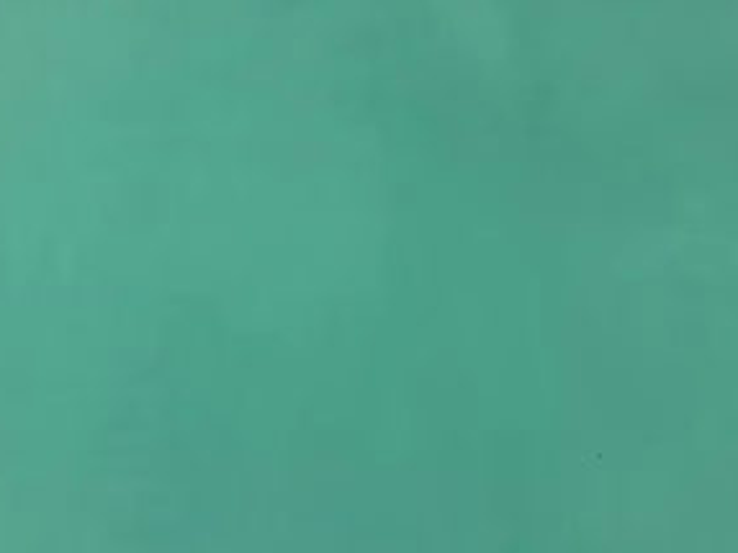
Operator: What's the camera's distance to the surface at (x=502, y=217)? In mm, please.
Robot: 431
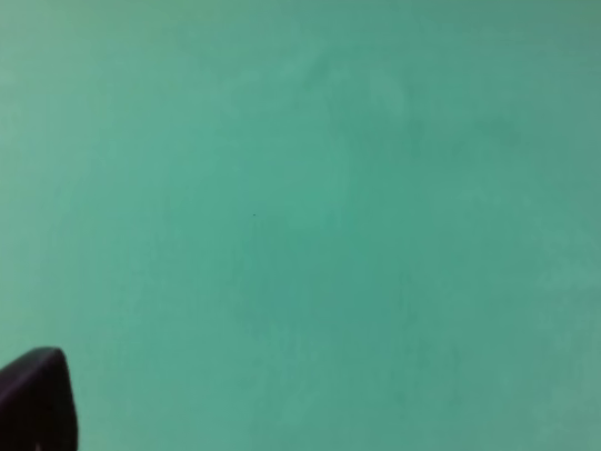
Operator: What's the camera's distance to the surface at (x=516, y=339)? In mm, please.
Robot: 374
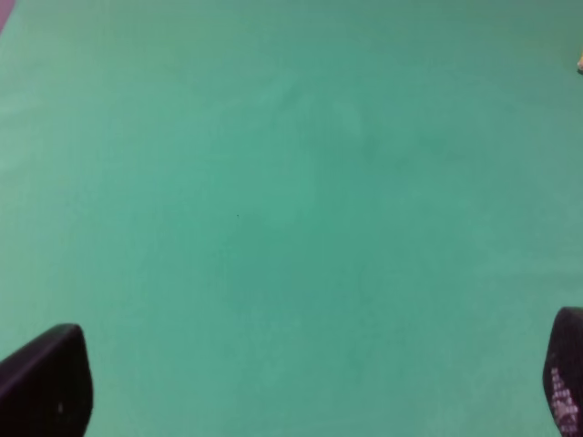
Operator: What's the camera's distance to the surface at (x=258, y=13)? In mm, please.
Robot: 528
